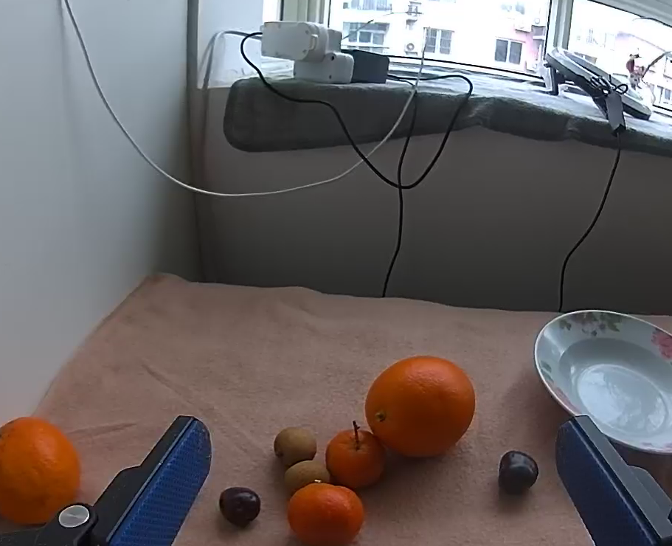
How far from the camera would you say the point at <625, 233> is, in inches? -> approximately 20.5 inches
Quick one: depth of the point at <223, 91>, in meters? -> approximately 0.521 meters
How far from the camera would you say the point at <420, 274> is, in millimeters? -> approximately 579 millimeters
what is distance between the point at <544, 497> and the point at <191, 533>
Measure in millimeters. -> approximately 220 millimeters
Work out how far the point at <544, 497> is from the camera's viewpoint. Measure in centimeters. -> approximately 24.3 centimeters
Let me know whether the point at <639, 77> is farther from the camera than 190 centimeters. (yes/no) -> no
